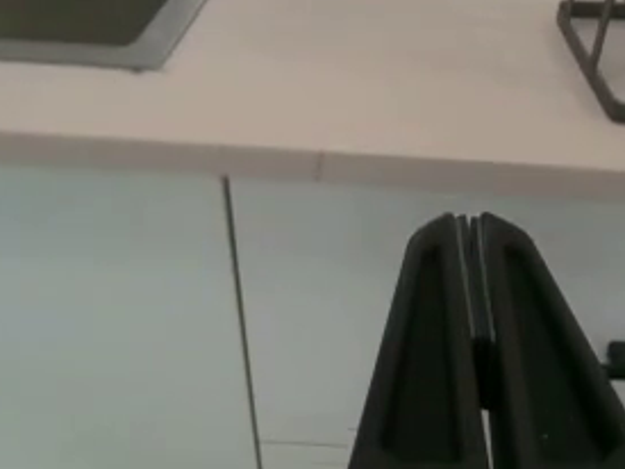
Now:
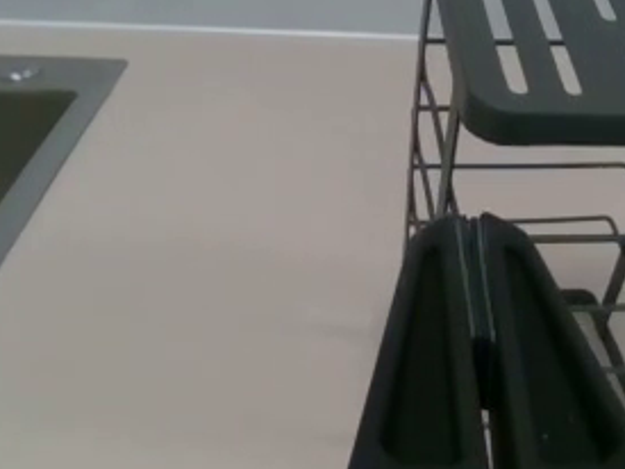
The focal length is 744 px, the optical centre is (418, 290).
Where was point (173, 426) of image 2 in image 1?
[399, 56]
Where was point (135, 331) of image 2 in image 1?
[348, 12]
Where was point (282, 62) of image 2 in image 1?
out of view
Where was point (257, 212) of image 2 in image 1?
out of view
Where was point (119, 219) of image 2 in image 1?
out of view
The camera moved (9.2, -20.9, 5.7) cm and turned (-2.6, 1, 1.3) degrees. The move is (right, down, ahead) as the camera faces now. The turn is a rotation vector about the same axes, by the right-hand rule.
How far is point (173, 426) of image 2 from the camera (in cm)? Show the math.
Match in image 1: (399, 56)
Lens distortion: small
Corrected for the turn = (399, 56) rotated by (2.6, -1, -1.3) degrees = (380, 19)
Disparity in y = 19 - 426 = -407 px
Pixels from centre = 19 - 290 = -271 px
Depth = (focal length * move down - pixels from centre * move ahead) / disparity = (744 * (-20.9) - (-271) * 5.7) / (-407) = (-15549.6 - (-1544.7)) / (-407) = -14004.9 / (-407) = 34.4 cm
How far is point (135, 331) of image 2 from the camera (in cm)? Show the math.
Match in image 1: (348, 12)
Lens distortion: small
Corrected for the turn = (348, 12) rotated by (2.6, -1, -1.3) degrees = (327, -26)
Disparity in y = -26 - 331 = -357 px
Pixels from centre = -26 - 290 = -316 px
Depth = (focal length * move down - pixels from centre * move ahead) / disparity = (744 * (-20.9) - (-316) * 5.7) / (-357) = (-15549.6 - (-1801.2)) / (-357) = -13748.4 / (-357) = 38.5 cm
